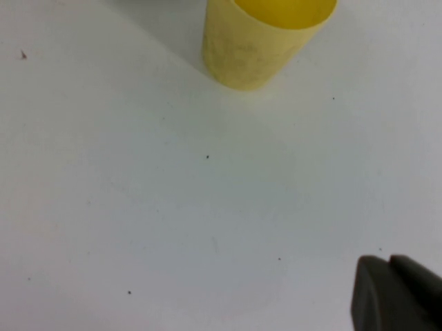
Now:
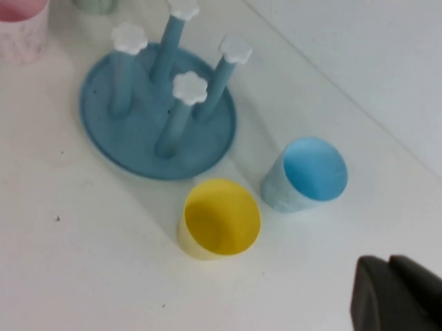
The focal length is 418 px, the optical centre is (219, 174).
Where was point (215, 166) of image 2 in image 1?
out of view
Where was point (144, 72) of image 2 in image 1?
out of view
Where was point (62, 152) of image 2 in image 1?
out of view
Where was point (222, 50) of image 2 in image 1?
out of view
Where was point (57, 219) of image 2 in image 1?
[23, 56]
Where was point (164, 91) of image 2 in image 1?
out of view
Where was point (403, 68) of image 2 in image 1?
out of view
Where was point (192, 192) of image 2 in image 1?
out of view
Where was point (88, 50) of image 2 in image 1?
out of view
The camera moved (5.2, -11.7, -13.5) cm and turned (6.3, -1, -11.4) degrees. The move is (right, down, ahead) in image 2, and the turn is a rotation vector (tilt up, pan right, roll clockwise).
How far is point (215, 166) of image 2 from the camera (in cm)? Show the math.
In image 1: out of view, so can't triangulate
Estimated depth ≈ 50.8 cm
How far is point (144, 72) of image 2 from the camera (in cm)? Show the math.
In image 1: out of view, so can't triangulate
Estimated depth ≈ 52.5 cm
